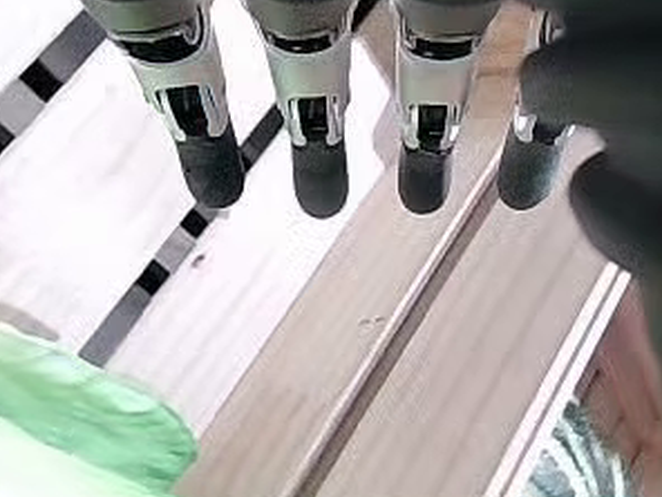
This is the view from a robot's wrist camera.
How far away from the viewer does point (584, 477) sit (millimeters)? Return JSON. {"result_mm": 283}
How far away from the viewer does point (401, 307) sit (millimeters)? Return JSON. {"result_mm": 286}
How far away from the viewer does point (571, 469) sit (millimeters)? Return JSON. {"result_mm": 279}
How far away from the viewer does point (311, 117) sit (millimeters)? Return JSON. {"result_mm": 157}
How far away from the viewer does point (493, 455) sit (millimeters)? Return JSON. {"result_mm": 219}
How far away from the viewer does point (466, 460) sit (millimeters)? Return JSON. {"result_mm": 223}
